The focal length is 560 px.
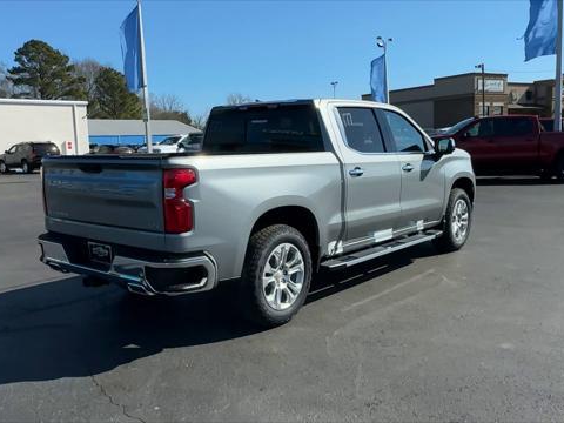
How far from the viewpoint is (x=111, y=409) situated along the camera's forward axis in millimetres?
3382

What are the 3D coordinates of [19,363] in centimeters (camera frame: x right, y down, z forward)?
(-194, 112, 405)

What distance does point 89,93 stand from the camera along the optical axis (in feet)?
253

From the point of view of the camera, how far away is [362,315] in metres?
5.03

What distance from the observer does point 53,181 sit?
15.9 feet

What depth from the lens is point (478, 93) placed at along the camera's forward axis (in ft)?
202

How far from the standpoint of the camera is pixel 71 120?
3952 cm

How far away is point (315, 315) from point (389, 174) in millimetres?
1771

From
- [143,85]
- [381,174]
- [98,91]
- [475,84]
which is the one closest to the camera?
[381,174]

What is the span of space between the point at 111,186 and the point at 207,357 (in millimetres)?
1486

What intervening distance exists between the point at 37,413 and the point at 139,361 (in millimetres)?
893

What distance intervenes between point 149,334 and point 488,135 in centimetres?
1439

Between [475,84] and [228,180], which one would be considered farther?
[475,84]

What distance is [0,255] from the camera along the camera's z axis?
26.1 ft

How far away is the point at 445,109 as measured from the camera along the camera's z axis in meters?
64.5

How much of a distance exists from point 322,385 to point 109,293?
10.0 ft

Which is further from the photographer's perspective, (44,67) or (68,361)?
(44,67)

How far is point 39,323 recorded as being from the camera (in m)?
4.93

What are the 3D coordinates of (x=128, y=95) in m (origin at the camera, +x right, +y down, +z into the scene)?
(-21.35, -16.13, 77.36)

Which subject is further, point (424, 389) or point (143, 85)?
point (143, 85)

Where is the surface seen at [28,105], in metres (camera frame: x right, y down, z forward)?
(-17.02, -7.16, 36.97)

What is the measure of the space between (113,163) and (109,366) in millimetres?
1496

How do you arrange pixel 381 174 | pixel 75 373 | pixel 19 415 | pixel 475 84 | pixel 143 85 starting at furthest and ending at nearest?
pixel 475 84 → pixel 143 85 → pixel 381 174 → pixel 75 373 → pixel 19 415
